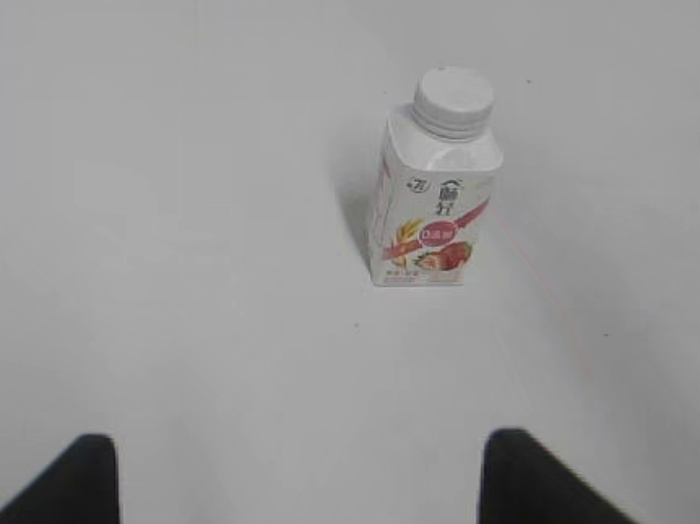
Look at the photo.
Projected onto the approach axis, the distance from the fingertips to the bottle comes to 28 cm.
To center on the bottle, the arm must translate right.
